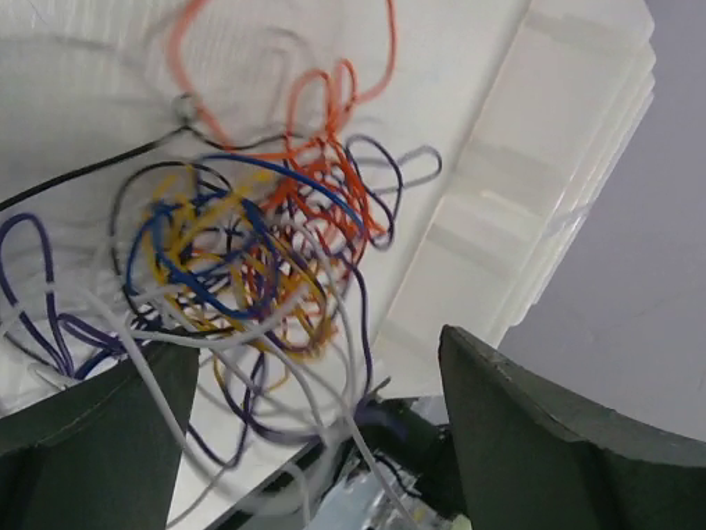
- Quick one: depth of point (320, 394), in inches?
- 16.1 inches
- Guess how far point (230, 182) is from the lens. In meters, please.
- 0.192 meters
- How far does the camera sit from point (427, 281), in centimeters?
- 43.3 centimeters
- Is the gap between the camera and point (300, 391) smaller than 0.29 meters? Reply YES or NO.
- NO
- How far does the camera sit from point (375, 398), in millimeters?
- 564 millimeters
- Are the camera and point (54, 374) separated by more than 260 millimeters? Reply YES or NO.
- NO
